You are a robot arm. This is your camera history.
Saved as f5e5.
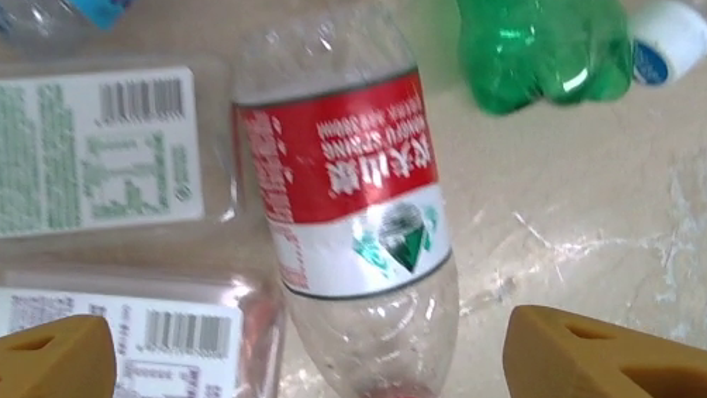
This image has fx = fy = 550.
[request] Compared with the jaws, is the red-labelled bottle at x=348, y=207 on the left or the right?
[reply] right
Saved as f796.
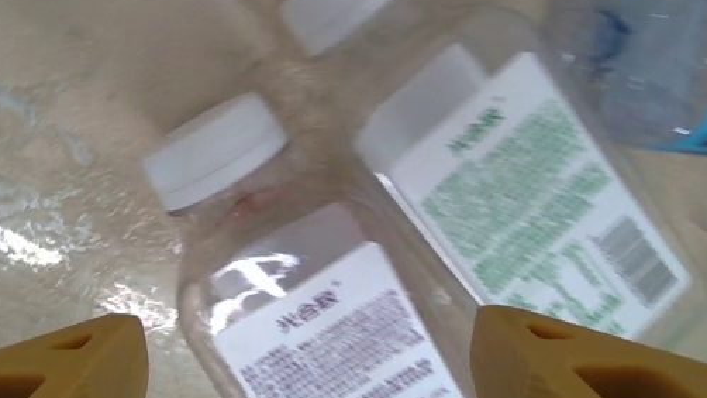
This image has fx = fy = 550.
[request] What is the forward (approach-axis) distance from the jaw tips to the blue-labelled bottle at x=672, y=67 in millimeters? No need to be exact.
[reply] 80 mm
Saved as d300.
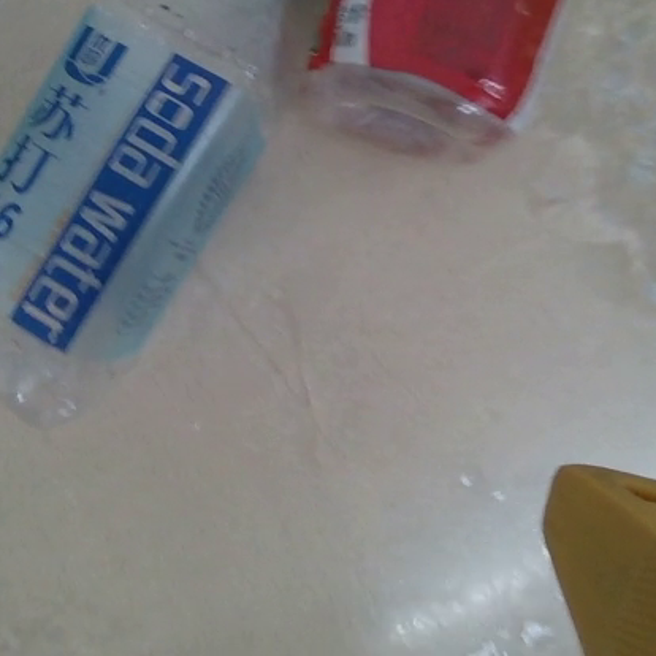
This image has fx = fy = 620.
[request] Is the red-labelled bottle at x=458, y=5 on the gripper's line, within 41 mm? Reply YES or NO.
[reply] NO
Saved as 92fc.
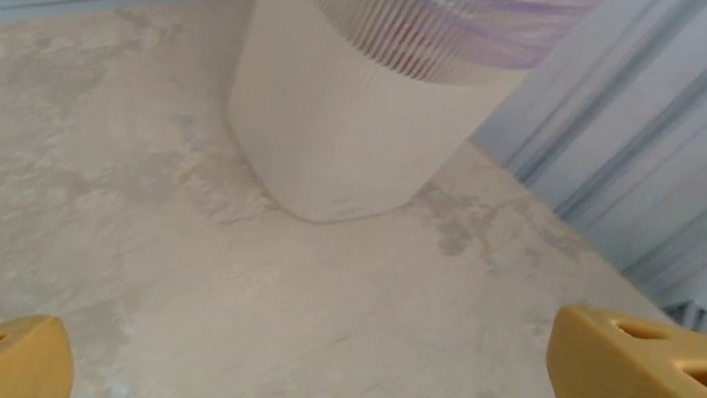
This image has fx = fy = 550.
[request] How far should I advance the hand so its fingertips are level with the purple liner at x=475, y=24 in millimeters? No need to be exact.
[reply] 314 mm
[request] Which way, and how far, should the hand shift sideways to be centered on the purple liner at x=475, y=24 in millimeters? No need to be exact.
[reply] right 121 mm
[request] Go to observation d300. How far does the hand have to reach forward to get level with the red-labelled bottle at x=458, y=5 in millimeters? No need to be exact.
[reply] 85 mm
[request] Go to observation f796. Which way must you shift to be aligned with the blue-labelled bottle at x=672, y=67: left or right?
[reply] right
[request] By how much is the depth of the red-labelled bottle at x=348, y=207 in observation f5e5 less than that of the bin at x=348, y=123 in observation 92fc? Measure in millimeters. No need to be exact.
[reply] 292 mm
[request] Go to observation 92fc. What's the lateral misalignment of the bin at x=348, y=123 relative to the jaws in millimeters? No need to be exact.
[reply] right 37 mm
